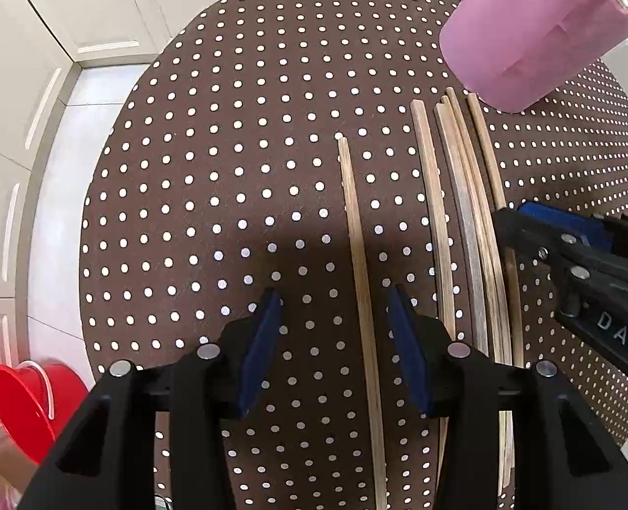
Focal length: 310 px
Prompt: I'd like the distance from the camera to the spot at (348, 222). In mm, please.
Response: 131 mm

Prompt: Give the 3D distance separating the spot at (348, 222) and the spot at (112, 226). In mm, please.
Response: 110 mm

Prompt: What's the distance to the spot at (542, 31) from the camera position in mm?
Response: 79 mm

Prompt: What is the distance between the camera and the spot at (485, 133) in mm?
Response: 139 mm

Prompt: How far does the camera sit from the spot at (112, 226) in mm?
Response: 120 mm

